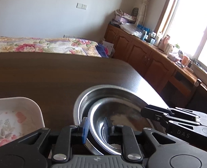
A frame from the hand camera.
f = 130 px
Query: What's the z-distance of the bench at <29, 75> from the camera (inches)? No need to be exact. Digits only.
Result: 12
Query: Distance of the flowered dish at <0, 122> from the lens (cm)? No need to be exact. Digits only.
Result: 15
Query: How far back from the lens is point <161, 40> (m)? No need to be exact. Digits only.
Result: 1.72
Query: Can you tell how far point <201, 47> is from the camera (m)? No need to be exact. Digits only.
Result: 1.29
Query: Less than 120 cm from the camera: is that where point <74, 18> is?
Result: Nope.
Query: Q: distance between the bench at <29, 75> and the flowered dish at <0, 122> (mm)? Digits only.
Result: 174
